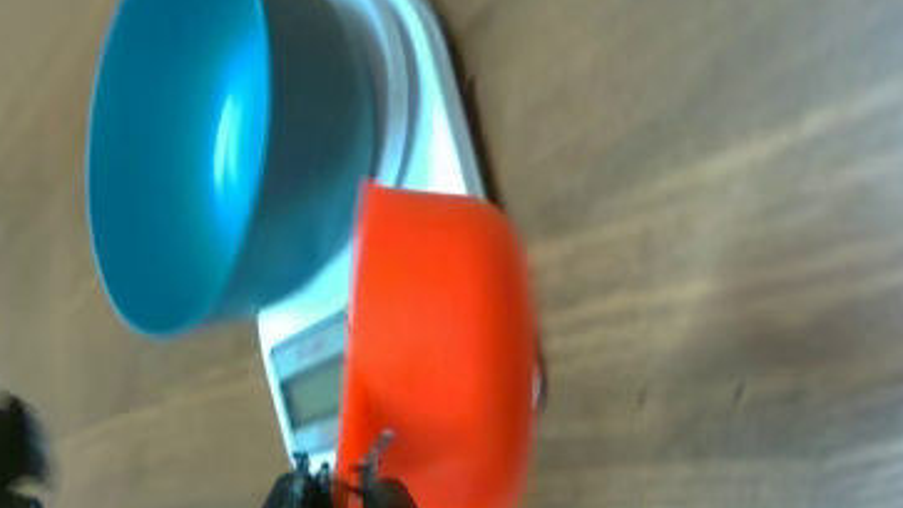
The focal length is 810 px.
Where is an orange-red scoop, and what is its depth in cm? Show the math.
Pixel: (444, 310)
Edge pixels: (347, 361), (534, 374)
Size in pixels = sqrt((534 - 347)^2 + (374 - 361)^2) = 187 px
True size ≈ 2.8 cm
Depth = focal length * true size / size in pixels = 810 * 2.8 / 187 = 12.1 cm
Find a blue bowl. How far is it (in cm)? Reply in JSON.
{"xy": [232, 95], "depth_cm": 39.9}
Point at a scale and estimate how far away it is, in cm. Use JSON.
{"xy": [426, 160], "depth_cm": 32.0}
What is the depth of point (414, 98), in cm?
32.4
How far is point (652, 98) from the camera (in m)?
0.27
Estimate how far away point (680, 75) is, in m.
0.26
